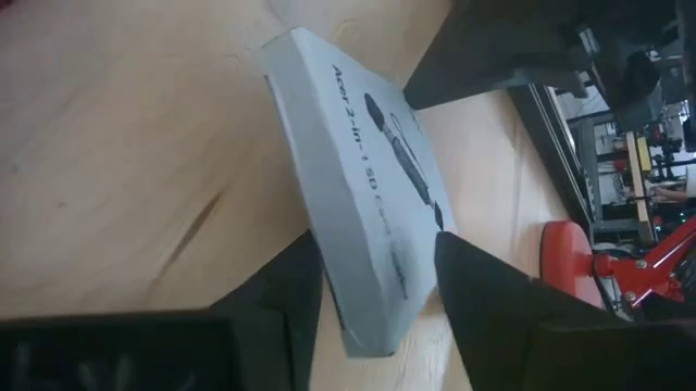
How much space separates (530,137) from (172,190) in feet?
1.284

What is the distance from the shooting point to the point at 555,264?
341 mm

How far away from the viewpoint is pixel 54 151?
0.075 meters

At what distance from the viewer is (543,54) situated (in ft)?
0.487

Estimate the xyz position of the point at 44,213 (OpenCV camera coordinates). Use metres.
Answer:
(-0.063, 0.004, 0.073)

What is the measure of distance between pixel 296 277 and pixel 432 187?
100 millimetres

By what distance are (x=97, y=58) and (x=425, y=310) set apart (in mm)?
166

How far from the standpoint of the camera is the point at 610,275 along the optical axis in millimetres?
365

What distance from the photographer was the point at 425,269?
0.110 m

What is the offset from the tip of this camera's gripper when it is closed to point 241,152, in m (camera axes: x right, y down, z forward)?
(-0.043, -0.032, 0.001)

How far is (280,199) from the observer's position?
0.120 metres

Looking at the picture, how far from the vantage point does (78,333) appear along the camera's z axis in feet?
0.112

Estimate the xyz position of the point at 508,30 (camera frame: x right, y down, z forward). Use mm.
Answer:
(67, -68, 146)

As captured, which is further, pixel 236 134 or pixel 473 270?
pixel 236 134

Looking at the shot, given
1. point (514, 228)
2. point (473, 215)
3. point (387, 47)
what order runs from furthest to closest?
1. point (514, 228)
2. point (473, 215)
3. point (387, 47)

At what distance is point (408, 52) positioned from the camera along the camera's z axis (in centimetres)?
20.1

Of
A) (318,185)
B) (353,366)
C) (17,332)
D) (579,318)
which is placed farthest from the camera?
(353,366)

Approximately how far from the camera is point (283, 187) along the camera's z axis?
0.397ft

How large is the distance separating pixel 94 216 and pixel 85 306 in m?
0.020

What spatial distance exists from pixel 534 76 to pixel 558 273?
9.91 inches

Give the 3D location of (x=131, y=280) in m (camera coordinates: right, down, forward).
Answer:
(-0.051, 0.020, 0.083)

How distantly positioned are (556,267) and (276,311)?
0.355 m

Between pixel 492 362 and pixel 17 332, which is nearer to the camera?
pixel 17 332

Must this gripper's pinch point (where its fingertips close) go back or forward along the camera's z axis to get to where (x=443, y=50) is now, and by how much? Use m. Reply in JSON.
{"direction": "forward", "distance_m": 0.055}

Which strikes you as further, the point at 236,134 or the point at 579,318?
the point at 236,134

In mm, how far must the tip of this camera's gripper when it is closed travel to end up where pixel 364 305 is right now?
30

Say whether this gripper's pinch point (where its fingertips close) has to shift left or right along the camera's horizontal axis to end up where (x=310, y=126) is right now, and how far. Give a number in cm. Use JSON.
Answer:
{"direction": "left", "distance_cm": 1.9}
